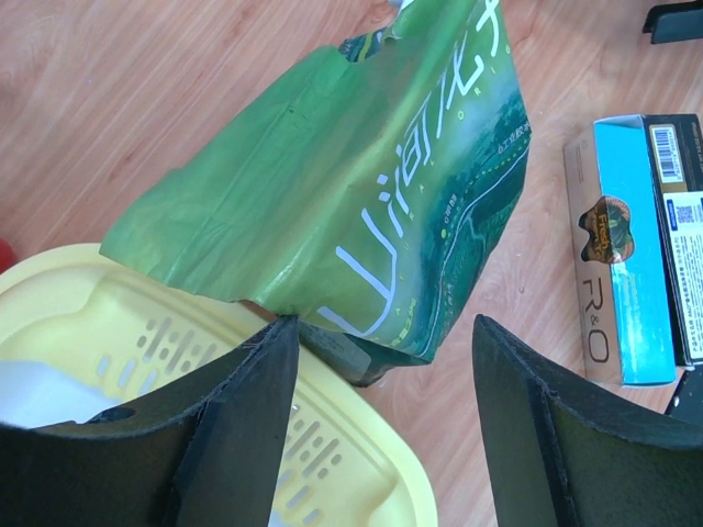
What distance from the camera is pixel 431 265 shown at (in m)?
0.21

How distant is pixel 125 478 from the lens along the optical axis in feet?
0.17

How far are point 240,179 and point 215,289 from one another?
45 mm

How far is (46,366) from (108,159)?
165 millimetres

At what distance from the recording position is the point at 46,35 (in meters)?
0.37

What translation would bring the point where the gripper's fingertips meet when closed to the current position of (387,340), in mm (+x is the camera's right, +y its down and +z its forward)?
(3, 11, 32)

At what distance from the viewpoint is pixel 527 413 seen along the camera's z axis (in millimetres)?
87

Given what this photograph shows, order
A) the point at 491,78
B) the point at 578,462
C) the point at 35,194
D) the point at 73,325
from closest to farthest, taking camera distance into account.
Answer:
1. the point at 578,462
2. the point at 491,78
3. the point at 73,325
4. the point at 35,194

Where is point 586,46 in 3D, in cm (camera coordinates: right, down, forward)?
(20.1, -18.6, 39.1)

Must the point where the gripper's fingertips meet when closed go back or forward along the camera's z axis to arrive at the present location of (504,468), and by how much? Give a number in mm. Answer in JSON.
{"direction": "back", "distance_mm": 46}

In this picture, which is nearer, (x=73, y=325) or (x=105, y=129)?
(x=73, y=325)

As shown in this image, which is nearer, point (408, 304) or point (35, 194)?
point (408, 304)

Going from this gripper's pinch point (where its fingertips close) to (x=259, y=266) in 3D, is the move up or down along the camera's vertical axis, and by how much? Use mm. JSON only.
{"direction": "up", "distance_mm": 18}

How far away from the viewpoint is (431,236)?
0.21m

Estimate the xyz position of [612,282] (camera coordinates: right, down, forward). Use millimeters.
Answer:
(179, 13, 311)

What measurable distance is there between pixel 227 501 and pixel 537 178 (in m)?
0.35

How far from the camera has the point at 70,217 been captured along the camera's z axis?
1.144ft

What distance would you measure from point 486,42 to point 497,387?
0.15 meters

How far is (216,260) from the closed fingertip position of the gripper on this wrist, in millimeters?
57

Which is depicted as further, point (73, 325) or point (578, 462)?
point (73, 325)

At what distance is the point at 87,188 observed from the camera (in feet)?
1.16

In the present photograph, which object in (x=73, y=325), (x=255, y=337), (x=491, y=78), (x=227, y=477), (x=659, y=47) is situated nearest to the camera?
(x=227, y=477)

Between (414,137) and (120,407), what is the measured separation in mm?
131

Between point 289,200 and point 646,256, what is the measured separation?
0.898 feet

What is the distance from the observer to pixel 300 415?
24.5 cm

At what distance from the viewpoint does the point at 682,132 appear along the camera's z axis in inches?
13.34

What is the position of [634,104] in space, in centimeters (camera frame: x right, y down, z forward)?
(24.1, -13.5, 38.5)
